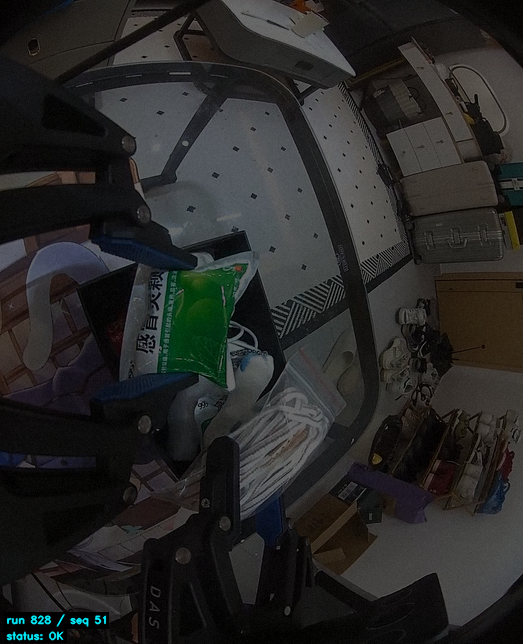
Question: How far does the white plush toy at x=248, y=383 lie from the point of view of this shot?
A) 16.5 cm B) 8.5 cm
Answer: A

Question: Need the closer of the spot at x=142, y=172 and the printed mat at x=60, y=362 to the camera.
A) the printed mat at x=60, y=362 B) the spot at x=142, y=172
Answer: A

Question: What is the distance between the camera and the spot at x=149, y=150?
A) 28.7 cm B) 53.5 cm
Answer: B

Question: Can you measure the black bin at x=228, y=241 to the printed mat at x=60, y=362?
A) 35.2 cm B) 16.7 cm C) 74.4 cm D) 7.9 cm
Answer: B

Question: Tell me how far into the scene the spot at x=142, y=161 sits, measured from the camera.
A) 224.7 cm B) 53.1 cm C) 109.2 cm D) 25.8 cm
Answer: B

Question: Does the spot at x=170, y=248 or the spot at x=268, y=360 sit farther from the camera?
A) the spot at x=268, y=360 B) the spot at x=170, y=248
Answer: A

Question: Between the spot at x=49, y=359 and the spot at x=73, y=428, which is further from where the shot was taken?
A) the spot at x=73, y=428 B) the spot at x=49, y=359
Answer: B

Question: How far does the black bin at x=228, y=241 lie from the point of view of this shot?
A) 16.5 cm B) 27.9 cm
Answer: A

